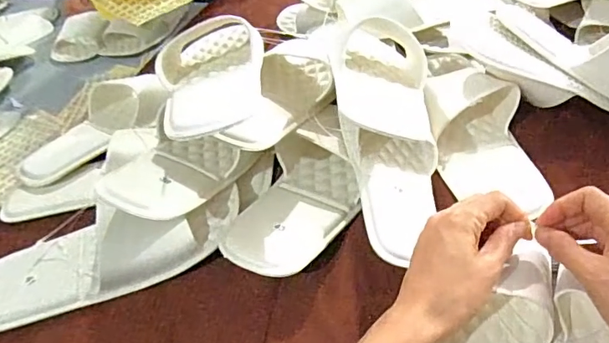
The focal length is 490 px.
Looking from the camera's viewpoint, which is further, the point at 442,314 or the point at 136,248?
the point at 136,248

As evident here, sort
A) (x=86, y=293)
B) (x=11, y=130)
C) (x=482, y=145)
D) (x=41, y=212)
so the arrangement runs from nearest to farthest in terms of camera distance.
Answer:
(x=86, y=293) → (x=482, y=145) → (x=41, y=212) → (x=11, y=130)

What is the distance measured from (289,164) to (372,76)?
0.440 ft

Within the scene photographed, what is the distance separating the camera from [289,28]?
2.548 ft

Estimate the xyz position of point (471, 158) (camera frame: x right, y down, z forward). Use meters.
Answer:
(0.184, -0.013, 0.516)

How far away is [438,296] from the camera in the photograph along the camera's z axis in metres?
0.316

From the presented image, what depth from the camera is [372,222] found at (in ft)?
1.432

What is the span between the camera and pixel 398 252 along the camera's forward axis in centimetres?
42.0

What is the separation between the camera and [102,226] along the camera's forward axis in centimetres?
46.6

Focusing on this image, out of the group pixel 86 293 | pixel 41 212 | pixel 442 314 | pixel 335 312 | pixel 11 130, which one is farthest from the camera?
pixel 11 130

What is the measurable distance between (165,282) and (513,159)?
361 mm

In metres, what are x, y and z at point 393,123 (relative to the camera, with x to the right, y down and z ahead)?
(0.090, -0.048, 0.481)

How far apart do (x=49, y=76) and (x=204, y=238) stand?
68.0 centimetres

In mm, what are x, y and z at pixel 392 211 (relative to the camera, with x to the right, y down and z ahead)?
(83, 37, 451)

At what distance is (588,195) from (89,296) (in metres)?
0.421

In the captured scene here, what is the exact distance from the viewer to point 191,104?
0.465 meters

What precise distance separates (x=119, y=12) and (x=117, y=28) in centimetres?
19.0

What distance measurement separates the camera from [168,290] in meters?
0.465

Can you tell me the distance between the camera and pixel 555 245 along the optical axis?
33.8cm

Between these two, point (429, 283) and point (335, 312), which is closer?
point (429, 283)

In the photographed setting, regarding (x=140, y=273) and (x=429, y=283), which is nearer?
(x=429, y=283)

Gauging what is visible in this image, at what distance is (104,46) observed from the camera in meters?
1.030

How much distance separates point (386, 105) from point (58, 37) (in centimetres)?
84.8
